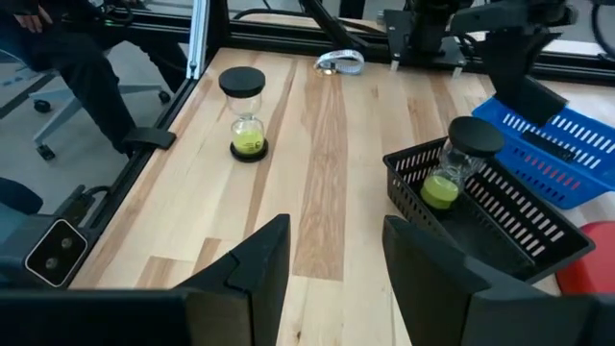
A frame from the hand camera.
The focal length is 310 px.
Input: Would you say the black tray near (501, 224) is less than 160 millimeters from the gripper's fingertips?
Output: no
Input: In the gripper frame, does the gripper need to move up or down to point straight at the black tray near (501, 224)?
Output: down
